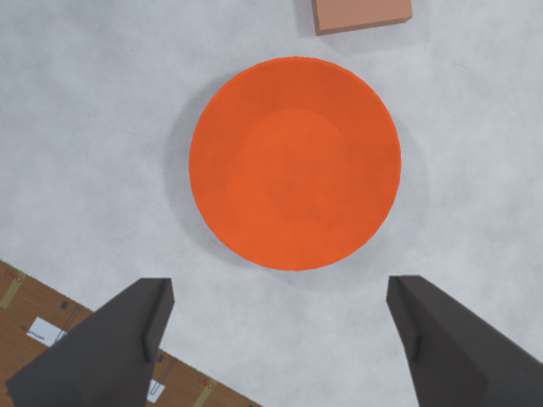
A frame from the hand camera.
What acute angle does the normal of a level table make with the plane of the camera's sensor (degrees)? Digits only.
81
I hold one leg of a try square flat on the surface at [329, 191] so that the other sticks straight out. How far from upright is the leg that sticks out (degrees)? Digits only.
0
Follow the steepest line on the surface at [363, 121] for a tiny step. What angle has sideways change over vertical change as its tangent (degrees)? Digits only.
57
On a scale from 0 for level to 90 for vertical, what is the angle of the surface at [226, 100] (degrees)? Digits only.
33
